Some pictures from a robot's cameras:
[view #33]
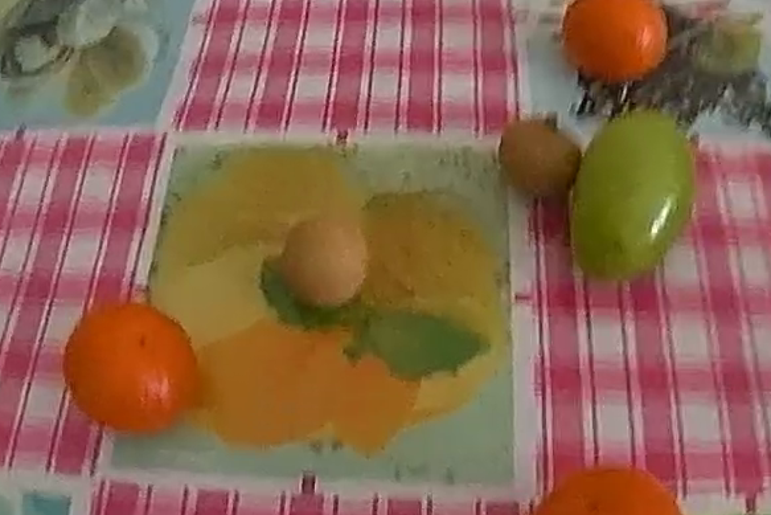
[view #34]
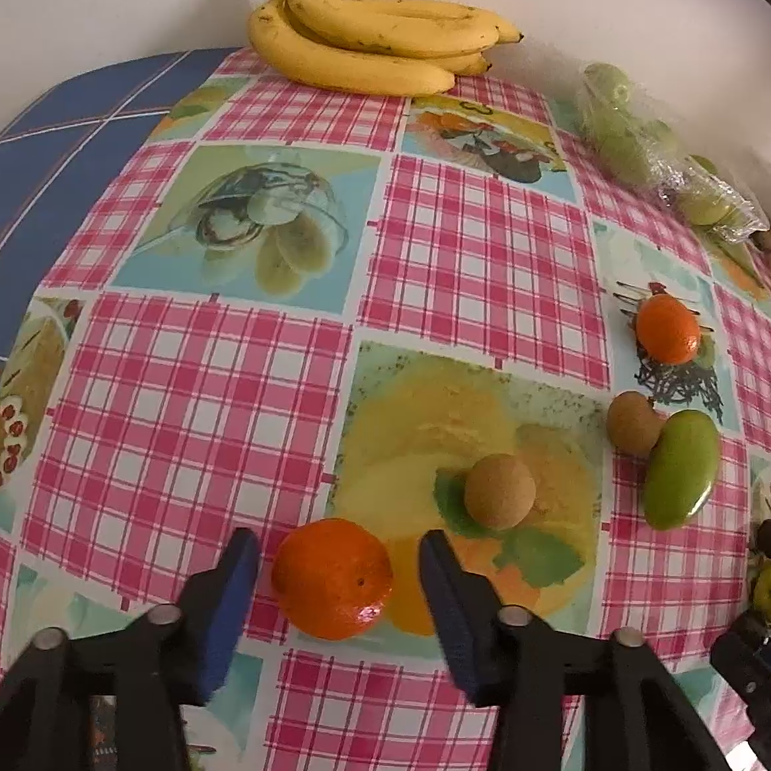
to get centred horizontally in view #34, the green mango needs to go left.
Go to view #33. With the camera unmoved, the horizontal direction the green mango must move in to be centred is left.
